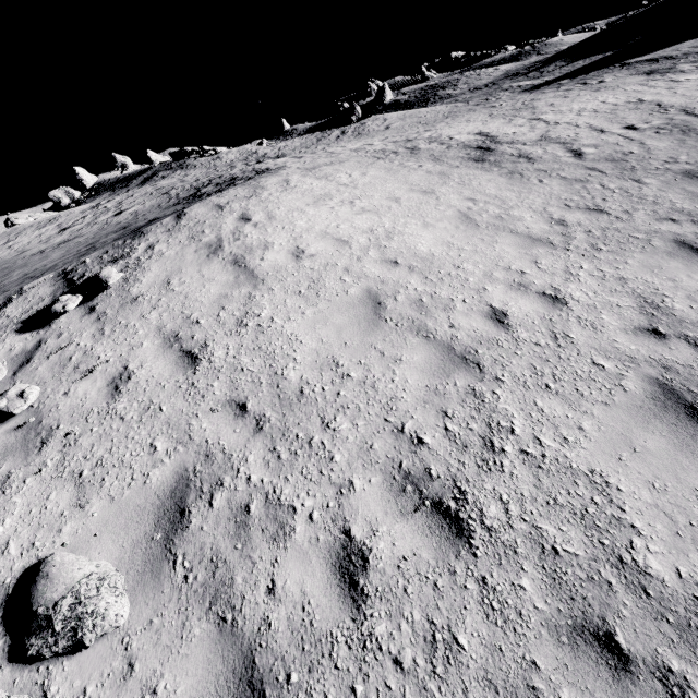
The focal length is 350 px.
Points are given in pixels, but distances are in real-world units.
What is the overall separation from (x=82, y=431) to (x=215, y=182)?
1798 cm

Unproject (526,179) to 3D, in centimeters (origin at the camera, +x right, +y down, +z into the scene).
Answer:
(523, -500, 1030)

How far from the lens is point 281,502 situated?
12.3ft

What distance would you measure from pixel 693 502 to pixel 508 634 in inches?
86.6

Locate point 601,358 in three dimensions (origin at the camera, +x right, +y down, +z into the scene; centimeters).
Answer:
(343, 13, 474)

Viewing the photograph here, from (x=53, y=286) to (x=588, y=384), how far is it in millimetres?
9885

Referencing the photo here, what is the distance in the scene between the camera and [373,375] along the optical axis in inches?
191

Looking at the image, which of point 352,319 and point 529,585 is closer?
point 529,585

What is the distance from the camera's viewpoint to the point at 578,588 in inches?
117

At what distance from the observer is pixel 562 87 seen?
78.5ft

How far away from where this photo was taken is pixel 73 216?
21688 mm

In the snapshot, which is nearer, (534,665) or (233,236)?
(534,665)

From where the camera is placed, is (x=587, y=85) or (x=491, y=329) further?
(x=587, y=85)

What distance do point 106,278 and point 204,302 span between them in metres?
2.08

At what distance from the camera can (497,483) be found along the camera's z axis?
3.65 metres

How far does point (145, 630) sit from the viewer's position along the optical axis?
10.1 feet

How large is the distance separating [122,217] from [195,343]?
1629 centimetres

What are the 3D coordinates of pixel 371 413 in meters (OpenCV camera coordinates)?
(0.28, 0.82, 4.40)

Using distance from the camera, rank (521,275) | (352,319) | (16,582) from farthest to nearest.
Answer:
(521,275) > (352,319) > (16,582)

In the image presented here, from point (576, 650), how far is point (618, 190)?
10.1 meters

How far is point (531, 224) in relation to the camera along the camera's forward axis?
7.98 m

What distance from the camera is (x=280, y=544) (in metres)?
3.47

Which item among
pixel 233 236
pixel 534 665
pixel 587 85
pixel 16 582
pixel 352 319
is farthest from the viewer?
pixel 587 85
